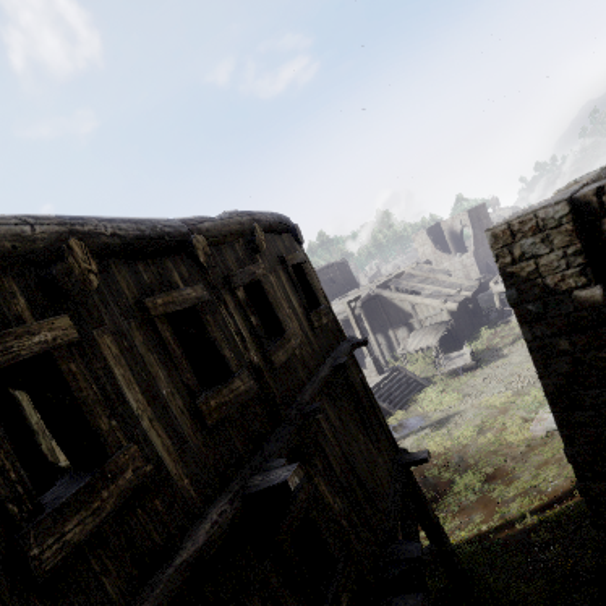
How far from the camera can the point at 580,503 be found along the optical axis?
43.8 feet

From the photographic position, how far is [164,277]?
5.79 meters

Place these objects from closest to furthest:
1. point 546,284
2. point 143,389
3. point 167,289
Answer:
point 143,389, point 167,289, point 546,284

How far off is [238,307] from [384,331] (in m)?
33.5

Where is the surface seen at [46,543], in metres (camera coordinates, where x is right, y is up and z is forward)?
(-1.54, -1.43, 2.90)

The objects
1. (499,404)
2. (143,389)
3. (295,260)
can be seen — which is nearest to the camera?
(143,389)

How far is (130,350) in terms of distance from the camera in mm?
4633

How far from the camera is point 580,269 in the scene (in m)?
8.00

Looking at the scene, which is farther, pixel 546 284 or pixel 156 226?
pixel 546 284

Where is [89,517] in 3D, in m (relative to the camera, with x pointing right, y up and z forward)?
(-1.43, -1.42, 3.27)

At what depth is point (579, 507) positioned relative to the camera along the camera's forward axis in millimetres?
13161

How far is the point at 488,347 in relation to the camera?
3211 centimetres

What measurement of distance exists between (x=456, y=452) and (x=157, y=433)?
57.8ft

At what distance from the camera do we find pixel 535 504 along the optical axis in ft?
47.2

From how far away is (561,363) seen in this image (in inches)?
336

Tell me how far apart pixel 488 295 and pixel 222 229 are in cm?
4169

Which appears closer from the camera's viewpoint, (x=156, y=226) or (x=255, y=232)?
(x=156, y=226)

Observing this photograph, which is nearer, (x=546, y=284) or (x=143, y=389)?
(x=143, y=389)

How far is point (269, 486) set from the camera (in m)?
4.70

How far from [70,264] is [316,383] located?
458 centimetres

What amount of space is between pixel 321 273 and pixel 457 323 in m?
17.7

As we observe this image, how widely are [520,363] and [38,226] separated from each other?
26.2 meters

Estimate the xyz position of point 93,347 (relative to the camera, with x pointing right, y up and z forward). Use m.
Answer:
(-1.73, -0.37, 4.22)
